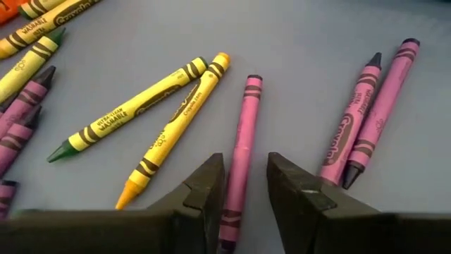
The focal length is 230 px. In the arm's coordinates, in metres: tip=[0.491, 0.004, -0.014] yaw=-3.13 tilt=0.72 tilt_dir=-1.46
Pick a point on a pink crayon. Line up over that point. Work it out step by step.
Pink crayon: at (240, 147)
Where the gripper would land: (246, 165)
Offset right in the picture ~ -0.002 m
Offset up in the picture ~ 0.006 m
Picture right, in the arm's axes = (cos(yaw), sin(yaw)) = (cos(-3.13), sin(-3.13)) = (-1.000, -0.012)
Picture up, in the arm's axes = (-sin(yaw), cos(yaw)) = (0.012, -1.000)
Move = offset right * picture right + offset up * picture up = -0.002 * (-1.000, -0.012) + 0.006 * (0.012, -1.000) = (0.002, -0.006) m
New position = tip + move = (0.491, 0.004) + (0.002, -0.006) = (0.493, -0.002) m
Distance to move = sqrt(0.002**2 + (-0.006)**2) = 0.006 m
Lined up already (within 0.02 m)? 0.006 < 0.02, so yes
